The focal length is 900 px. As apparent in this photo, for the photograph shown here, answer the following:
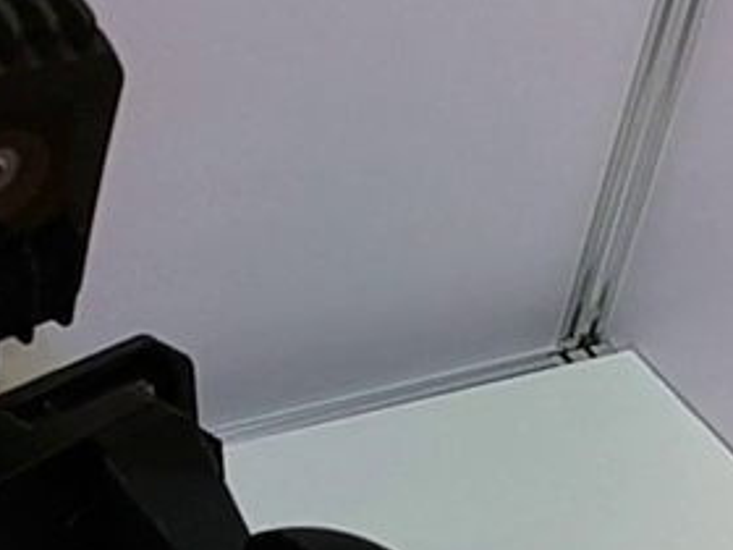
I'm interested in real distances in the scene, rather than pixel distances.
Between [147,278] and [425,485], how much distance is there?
26.1 cm

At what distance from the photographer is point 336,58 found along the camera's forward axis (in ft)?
2.040

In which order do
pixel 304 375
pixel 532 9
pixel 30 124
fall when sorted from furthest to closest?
pixel 304 375 → pixel 532 9 → pixel 30 124

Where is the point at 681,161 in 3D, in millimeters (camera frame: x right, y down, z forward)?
(272, -103, 744)

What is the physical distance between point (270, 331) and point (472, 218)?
0.638 feet

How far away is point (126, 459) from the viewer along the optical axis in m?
0.147

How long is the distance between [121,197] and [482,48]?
0.943 feet

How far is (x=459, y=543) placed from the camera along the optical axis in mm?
621

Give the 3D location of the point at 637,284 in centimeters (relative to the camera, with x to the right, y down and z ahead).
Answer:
(25.6, 0.7, 82.0)

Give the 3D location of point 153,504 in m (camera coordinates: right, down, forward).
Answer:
(-0.035, 0.036, 0.139)

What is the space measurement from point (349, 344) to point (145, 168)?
25.8 cm

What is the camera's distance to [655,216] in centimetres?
78.4

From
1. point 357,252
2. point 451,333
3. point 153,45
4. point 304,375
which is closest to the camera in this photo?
point 153,45

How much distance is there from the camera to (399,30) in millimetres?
629

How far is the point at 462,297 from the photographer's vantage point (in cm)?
80.8

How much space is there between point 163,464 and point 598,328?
78.1cm

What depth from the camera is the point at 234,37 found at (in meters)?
0.581

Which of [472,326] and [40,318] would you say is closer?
[40,318]

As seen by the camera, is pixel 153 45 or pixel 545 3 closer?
pixel 153 45

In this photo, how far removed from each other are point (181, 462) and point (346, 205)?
1.816 ft

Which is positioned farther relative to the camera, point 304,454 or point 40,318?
point 304,454

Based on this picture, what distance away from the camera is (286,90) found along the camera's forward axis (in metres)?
0.620

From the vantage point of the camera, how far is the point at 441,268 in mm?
776
